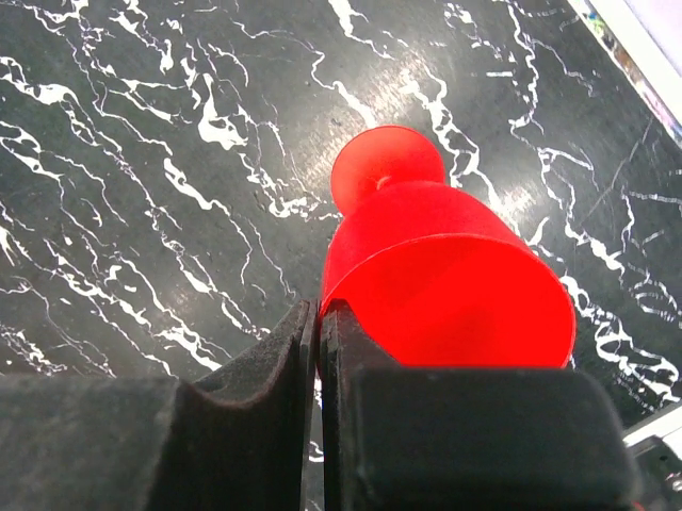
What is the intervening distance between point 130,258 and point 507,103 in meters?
0.328

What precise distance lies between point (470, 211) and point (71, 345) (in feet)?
1.342

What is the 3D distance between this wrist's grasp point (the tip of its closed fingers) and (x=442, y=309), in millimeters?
61

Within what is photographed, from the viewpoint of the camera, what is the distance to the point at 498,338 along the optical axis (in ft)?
0.532

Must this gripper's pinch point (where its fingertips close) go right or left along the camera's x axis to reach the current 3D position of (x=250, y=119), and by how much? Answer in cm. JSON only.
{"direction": "left", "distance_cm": 6.1}

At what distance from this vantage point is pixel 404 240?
12.0 centimetres

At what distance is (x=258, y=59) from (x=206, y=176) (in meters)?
0.098

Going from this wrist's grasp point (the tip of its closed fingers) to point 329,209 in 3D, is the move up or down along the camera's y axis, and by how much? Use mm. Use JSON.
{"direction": "up", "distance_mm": 56}

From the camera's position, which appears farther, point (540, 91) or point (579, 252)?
point (579, 252)

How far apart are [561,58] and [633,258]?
156 millimetres

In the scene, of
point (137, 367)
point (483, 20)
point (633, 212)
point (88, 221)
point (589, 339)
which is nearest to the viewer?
point (483, 20)

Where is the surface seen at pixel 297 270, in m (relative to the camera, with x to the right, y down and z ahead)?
(-0.036, 0.010, 0.348)

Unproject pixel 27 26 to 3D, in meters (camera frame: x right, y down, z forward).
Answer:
(-0.242, -0.179, 0.319)

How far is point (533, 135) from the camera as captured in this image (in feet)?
0.977

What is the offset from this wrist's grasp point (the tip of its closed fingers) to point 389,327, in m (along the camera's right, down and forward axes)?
(0.029, 0.013, 0.032)

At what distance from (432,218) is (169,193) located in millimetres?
276

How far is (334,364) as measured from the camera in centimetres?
8.8

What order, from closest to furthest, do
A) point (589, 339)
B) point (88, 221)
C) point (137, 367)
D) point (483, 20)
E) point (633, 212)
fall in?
1. point (483, 20)
2. point (633, 212)
3. point (589, 339)
4. point (88, 221)
5. point (137, 367)

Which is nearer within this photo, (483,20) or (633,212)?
(483,20)

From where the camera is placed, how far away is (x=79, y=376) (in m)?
0.401

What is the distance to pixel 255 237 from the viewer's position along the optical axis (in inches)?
13.56

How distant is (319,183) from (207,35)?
13.5 cm

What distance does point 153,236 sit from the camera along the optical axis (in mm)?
355

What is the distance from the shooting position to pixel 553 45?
0.281 metres

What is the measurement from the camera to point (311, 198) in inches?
12.99

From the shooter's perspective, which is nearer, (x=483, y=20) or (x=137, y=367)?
(x=483, y=20)

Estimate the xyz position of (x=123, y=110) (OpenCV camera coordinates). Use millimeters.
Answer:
(-173, -118, 328)
